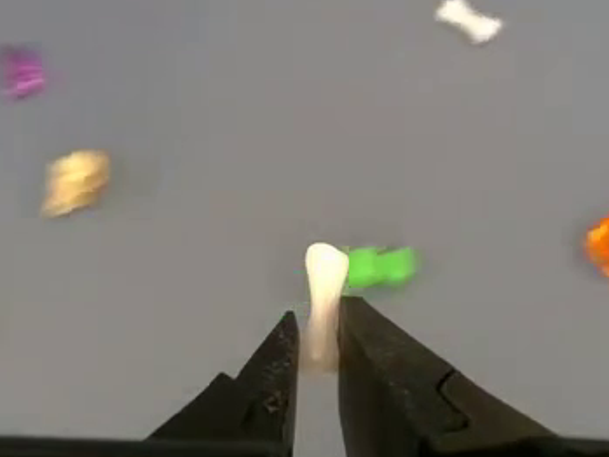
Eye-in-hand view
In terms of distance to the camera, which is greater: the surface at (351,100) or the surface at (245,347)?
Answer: the surface at (351,100)
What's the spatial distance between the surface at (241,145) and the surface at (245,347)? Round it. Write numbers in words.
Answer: eight centimetres
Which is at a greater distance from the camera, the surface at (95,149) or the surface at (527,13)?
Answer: the surface at (527,13)
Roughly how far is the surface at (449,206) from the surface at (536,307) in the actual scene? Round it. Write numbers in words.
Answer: five centimetres
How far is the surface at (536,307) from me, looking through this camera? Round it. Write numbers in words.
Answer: twenty-two centimetres
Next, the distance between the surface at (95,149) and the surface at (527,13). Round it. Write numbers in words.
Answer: twenty centimetres
